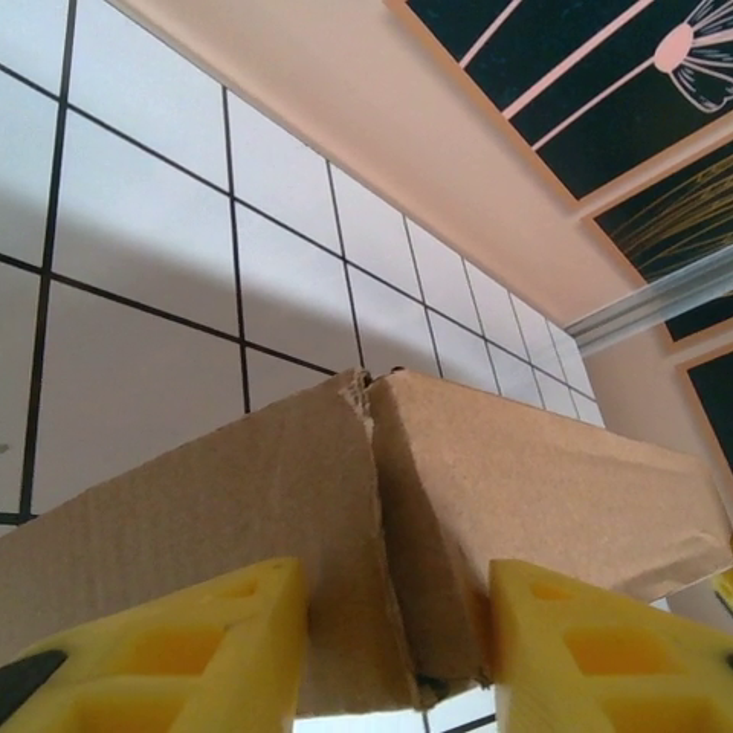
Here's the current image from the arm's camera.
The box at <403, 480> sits 0.017 metres from the gripper's fingertips.
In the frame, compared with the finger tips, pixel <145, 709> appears lower.
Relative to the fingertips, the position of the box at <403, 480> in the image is higher.
